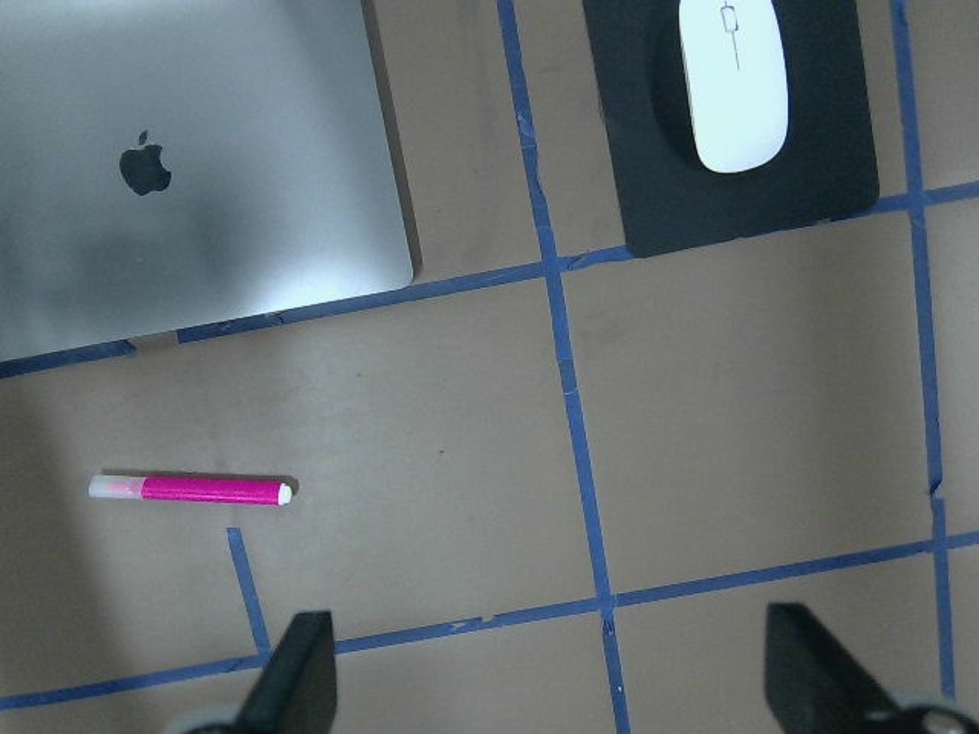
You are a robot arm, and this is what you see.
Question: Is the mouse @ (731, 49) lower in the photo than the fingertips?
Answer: no

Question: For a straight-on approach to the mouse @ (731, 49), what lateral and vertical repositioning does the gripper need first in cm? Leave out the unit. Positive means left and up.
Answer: -12.9, 22.2

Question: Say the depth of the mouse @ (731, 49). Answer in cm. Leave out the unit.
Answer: 42.0

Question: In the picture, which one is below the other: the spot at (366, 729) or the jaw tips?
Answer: the spot at (366, 729)

